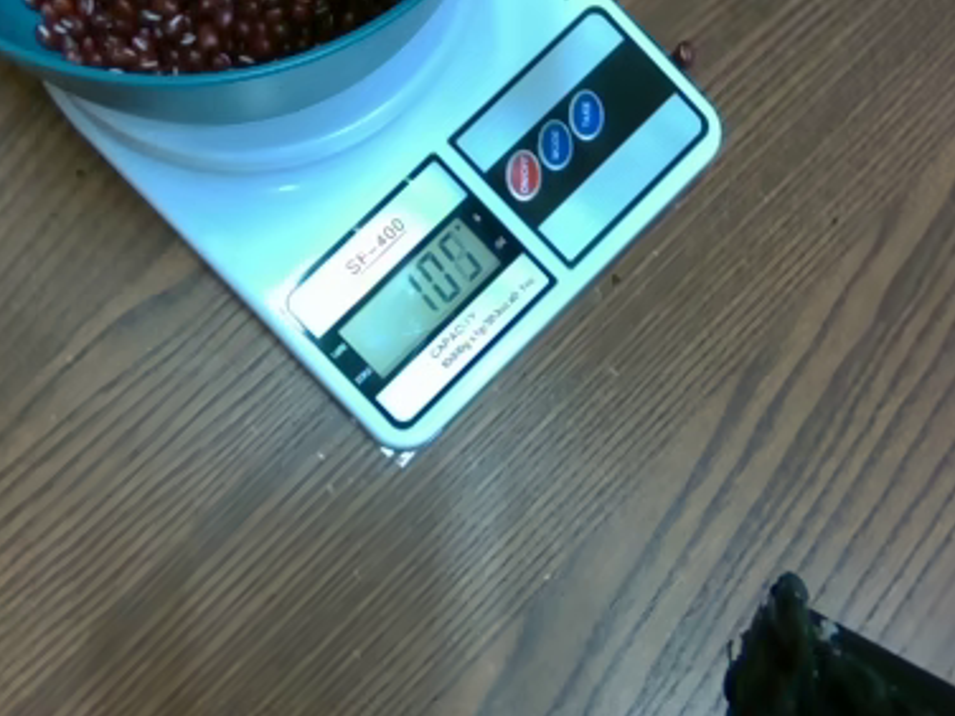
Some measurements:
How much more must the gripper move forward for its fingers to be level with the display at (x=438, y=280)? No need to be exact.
approx. 17 cm
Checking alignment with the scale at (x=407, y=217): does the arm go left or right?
right
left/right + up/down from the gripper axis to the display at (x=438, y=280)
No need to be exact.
2 cm to the right and 2 cm down
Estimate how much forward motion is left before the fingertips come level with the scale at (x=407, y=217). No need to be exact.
approx. 18 cm
